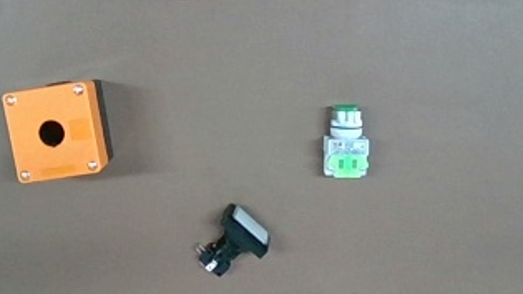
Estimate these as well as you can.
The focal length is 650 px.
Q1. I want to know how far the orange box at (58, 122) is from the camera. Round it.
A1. 53 centimeters

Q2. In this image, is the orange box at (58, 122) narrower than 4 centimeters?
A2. no

